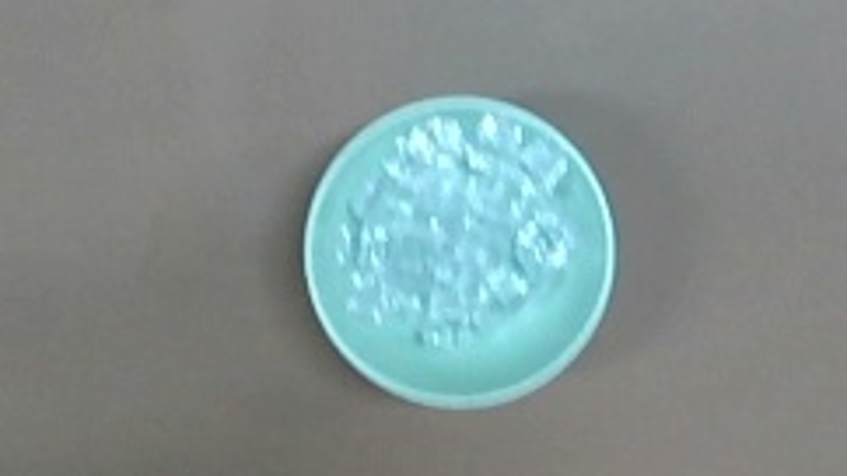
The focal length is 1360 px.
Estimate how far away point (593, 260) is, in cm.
59.8
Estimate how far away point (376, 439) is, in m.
0.645
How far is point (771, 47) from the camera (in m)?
0.633
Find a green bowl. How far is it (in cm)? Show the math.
Position in the image: (502, 365)
Edges: (460, 96), (460, 407)
Span in pixels = 407 - 96 = 311 px
Actual span ~ 13.6 cm
Distance from the camera = focal length * actual span / span in pixels = 1360 * 13.6 / 311 = 59.5 cm
